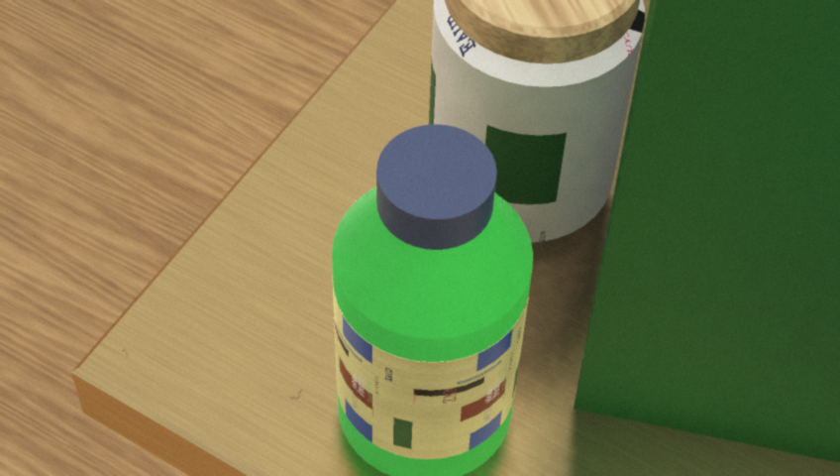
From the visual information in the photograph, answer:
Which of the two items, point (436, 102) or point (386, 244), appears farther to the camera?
point (436, 102)

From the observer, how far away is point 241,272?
1.699 ft

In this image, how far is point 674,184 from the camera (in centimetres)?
39.4

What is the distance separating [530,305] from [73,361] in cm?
111.1

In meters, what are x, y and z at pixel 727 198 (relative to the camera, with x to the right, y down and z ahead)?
(0.076, -0.010, 0.394)

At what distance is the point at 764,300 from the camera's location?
42.4 centimetres

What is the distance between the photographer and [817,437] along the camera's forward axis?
1.554ft

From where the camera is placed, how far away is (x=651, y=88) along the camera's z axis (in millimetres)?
368

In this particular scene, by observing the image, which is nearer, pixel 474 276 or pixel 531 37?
pixel 474 276

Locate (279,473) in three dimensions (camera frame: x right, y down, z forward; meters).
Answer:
(-0.042, 0.071, 0.476)

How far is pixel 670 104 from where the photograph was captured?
37.1cm

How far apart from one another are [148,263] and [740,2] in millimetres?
1332

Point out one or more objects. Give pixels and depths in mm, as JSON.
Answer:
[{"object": "bottle", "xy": [429, 307], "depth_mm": 406}]

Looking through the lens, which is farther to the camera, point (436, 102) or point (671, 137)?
point (436, 102)

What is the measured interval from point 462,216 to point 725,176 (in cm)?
6.5

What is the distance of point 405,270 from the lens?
403mm

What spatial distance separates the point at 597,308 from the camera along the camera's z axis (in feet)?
1.458

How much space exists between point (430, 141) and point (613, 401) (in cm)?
12.3
